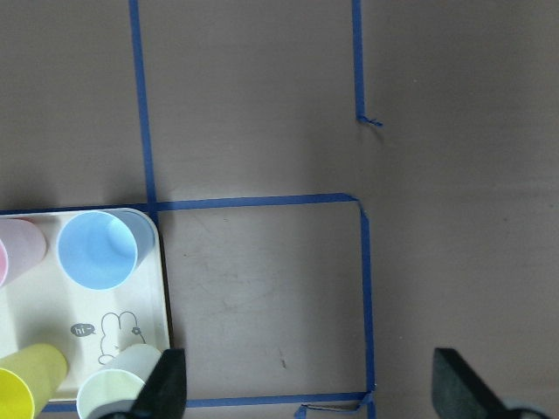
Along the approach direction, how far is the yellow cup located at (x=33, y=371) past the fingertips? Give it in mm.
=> 238mm
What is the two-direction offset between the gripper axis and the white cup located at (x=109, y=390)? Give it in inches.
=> 8.1in to the left and 6.9in down
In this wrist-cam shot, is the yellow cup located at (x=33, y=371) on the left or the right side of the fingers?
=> left
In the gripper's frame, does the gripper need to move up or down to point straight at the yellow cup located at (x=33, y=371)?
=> down
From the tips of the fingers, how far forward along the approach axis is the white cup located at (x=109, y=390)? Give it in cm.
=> 27.1cm
